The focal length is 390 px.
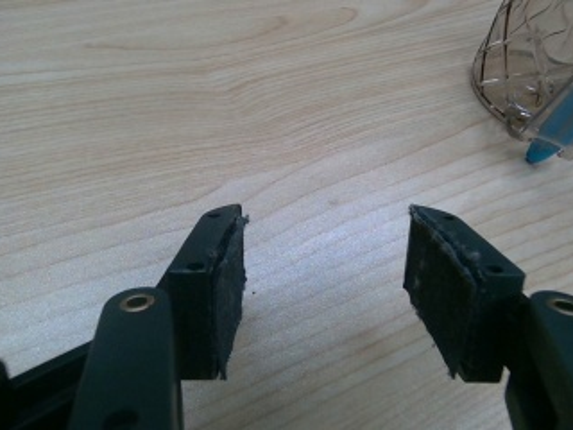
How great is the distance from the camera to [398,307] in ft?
0.403

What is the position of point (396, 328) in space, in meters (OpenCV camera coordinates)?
(0.034, 0.035, 0.119)

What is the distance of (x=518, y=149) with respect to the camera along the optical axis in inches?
6.60

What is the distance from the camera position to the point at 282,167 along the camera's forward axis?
0.489 ft

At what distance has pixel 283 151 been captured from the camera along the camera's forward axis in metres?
0.153

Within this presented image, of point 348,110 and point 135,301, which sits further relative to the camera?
point 348,110

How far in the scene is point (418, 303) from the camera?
0.112 meters

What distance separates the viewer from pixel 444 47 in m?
0.204

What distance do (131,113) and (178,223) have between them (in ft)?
0.184

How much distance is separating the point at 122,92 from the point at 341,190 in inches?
3.92

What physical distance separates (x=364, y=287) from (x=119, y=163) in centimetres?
9.7

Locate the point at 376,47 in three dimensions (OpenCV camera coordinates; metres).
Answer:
(0.046, -0.086, 0.198)

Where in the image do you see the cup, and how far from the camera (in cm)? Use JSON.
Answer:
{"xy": [563, 61], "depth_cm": 14.0}

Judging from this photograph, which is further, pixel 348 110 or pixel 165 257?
pixel 348 110

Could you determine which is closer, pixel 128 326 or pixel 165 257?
pixel 128 326

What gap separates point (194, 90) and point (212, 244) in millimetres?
107

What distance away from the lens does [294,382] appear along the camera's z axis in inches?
4.25

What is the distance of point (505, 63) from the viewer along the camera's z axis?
166mm
